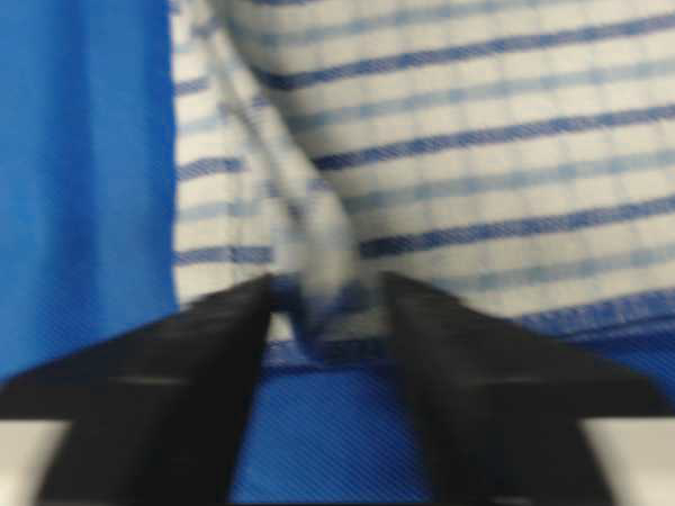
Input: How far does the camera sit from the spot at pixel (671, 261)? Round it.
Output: 20 cm
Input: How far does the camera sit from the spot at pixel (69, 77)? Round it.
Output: 25 cm
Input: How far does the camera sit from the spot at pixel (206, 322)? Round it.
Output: 12 cm
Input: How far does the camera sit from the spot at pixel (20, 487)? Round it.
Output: 8 cm
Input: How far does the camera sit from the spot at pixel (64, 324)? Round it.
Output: 22 cm
